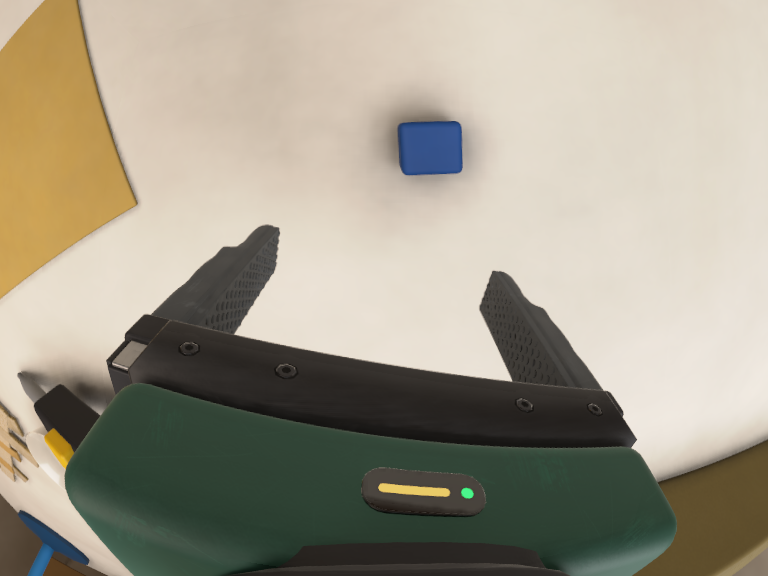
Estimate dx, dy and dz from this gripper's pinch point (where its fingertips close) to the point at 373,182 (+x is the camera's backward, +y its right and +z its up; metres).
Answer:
(-0.060, -0.007, 0.064)

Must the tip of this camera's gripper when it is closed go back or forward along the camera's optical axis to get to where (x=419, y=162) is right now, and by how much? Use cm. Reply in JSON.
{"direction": "forward", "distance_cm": 2.2}

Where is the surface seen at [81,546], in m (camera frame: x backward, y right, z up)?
(-0.700, -1.027, -0.878)

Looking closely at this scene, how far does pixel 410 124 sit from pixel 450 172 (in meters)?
0.038

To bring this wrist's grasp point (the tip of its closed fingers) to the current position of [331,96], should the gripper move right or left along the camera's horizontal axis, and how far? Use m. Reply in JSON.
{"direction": "left", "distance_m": 0.035}

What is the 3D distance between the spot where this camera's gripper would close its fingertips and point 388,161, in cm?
9.4

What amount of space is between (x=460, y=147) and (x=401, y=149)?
0.117ft

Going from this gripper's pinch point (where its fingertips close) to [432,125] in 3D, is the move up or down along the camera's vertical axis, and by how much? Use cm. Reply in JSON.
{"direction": "up", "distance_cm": 8.6}

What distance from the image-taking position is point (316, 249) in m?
0.267

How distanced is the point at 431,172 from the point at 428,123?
30mm

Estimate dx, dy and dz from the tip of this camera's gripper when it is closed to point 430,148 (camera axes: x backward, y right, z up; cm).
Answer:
(-1.9, 2.7, 7.3)

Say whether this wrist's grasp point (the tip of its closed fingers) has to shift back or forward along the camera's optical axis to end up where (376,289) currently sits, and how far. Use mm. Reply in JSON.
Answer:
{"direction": "forward", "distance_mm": 96}

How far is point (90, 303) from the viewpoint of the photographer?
11.27 inches

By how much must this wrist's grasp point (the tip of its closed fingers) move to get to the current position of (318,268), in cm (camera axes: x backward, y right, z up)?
(-8.8, -5.0, 0.5)

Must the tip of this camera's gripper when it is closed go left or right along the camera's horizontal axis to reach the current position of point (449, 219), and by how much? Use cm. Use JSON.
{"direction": "right", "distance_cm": 4.7}

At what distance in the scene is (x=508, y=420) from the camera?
0.067 metres

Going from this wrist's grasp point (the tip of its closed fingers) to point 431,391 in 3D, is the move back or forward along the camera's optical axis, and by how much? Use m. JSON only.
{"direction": "back", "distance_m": 0.114}

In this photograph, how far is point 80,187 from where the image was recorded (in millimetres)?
232

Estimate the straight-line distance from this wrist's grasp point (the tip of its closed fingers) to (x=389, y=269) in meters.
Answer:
0.089

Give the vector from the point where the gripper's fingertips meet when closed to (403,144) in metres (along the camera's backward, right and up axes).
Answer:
(-0.018, 0.011, 0.075)
